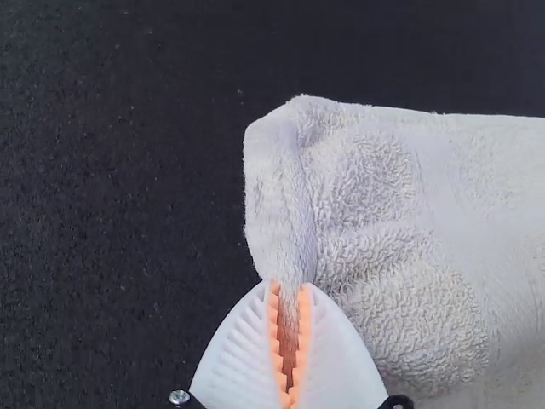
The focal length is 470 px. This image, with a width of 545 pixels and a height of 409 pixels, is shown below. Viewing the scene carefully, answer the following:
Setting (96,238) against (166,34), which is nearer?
(96,238)

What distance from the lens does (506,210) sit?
152mm

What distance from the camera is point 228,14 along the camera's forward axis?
0.198 m

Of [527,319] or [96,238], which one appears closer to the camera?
[527,319]

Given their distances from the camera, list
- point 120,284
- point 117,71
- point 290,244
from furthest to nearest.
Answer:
point 117,71
point 120,284
point 290,244

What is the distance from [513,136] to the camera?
0.543 feet

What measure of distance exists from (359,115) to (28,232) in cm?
13.1

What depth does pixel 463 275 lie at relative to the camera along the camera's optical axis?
14.1 centimetres

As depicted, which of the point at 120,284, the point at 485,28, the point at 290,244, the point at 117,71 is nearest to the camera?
the point at 290,244

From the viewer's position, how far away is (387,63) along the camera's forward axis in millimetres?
203

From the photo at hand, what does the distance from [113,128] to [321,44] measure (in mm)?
98

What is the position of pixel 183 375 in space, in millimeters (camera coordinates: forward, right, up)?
(150, -38, -56)

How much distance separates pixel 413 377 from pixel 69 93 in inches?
6.74

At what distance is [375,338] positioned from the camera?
131mm

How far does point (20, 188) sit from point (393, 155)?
14.3 cm

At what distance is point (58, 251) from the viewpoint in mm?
154

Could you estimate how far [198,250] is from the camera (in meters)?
0.164

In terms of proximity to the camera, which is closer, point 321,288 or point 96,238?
point 321,288

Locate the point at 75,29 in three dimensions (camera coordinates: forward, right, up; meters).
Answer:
(0.183, -0.103, 0.087)

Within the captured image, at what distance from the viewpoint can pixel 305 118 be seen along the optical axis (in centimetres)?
15.0

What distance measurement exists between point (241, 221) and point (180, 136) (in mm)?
41

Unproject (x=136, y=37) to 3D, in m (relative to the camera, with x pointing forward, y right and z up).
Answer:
(0.186, -0.070, 0.079)

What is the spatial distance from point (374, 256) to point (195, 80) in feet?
0.339
